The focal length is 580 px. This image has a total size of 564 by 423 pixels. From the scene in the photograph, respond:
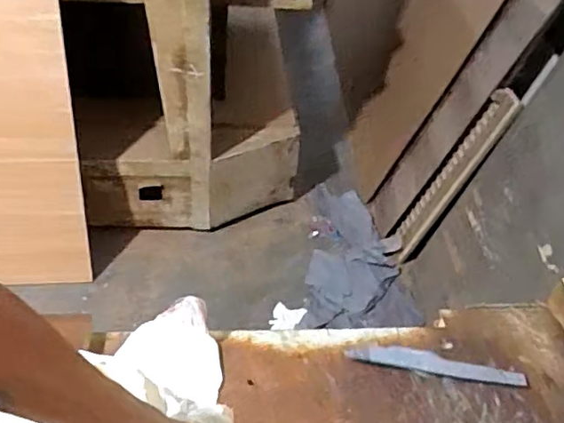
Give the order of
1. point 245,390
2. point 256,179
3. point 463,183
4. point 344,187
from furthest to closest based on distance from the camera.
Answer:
point 344,187 > point 256,179 > point 463,183 > point 245,390

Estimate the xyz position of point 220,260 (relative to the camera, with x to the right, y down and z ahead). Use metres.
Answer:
(-0.208, 0.167, 1.951)

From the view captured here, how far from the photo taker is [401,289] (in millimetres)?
1869

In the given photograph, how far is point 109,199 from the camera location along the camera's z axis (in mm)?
1914

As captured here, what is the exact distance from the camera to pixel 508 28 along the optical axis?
1807 mm

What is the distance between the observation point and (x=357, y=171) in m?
2.342

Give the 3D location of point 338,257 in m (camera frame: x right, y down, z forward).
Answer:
(0.193, 0.156, 1.972)

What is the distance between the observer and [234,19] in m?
1.889

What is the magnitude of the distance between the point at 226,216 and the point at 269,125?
35.2cm

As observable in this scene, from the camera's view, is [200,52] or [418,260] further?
[418,260]

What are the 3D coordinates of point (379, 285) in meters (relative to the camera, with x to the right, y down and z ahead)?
(0.322, 0.245, 1.914)

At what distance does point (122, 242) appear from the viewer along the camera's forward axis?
198.7 cm

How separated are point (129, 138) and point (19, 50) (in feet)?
2.396

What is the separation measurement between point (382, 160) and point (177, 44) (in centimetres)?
104.6

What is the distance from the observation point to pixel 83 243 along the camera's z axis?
171.8cm

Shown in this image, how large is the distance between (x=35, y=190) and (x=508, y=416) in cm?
142.3

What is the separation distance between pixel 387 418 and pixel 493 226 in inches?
39.12

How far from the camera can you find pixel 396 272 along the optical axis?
1944mm

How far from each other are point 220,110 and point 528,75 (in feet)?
3.909

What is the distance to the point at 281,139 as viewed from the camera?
2003 mm

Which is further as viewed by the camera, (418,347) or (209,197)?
(209,197)

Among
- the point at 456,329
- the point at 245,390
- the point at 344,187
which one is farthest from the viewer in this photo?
the point at 344,187

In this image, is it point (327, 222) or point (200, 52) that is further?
point (327, 222)
